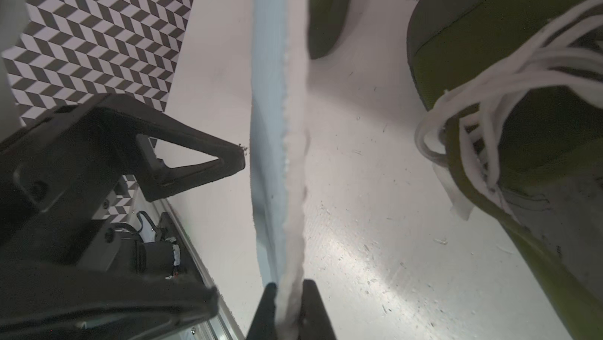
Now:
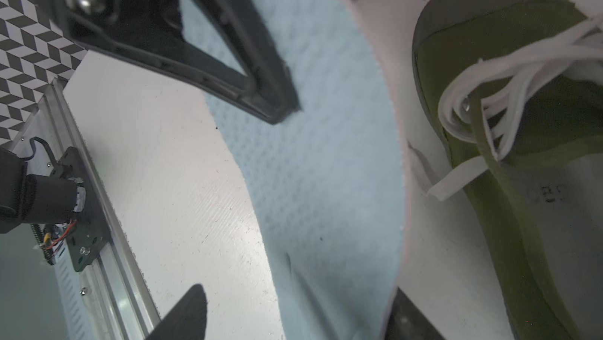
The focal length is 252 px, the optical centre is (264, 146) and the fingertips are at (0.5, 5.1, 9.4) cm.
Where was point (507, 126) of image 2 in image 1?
[487, 155]
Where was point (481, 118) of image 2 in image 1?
[459, 147]
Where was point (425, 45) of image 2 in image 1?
[419, 56]
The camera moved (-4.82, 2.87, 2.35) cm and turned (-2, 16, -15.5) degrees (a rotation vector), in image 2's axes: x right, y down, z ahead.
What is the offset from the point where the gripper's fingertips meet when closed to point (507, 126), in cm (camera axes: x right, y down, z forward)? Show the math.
In image 1: (487, 155)
Lens distortion: small
Corrected for the turn = (487, 155) rotated by (2, -16, 15.5) degrees = (377, 186)
Parallax in x = 377 - 507 = -130 px
Pixels from centre = 377 - 264 = 113 px
Depth = (focal length × move right - pixels from centre × move ahead) / parallax = (252 × (-4.82) - 113 × 2.35) / (-130) = (-1214.64 - 265.55) / (-130) = -1480.19 / (-130) = 11.4 cm
Right of the camera = (x - centre x) × depth / focal length = (507 - 264) × 11.4 / 252 = 11.0 cm
Down from the camera = (y - centre y) × depth / focal length = (126 - 146) × 11.4 / 252 = -0.9 cm
From the fingertips = (right, down, depth) - fingertips = (11.0, -0.9, 11.4) - (0.5, 5.1, 9.4) = (10.5, -6.0, 2.0) cm
Would the fingertips close on that exact spot? no
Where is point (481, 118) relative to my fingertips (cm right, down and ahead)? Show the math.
In image 1: (459, 147)
Lens distortion: small
Corrected for the turn = (459, 147) rotated by (2, -16, 15.5) degrees = (360, 174)
Parallax in x = 360 - 481 = -121 px
Pixels from centre = 360 - 264 = 96 px
Depth = (focal length × move right - pixels from centre × move ahead) / parallax = (252 × (-4.82) - 96 × 2.35) / (-121) = (-1214.64 - 225.6) / (-121) = -1440.24 / (-121) = 11.9 cm
Right of the camera = (x - centre x) × depth / focal length = (481 - 264) × 11.9 / 252 = 10.2 cm
Down from the camera = (y - centre y) × depth / focal length = (118 - 146) × 11.9 / 252 = -1.3 cm
From the fingertips = (right, down, depth) - fingertips = (10.2, -1.3, 11.9) - (0.5, 5.1, 9.4) = (9.7, -6.4, 2.5) cm
Would the fingertips close on that exact spot? no
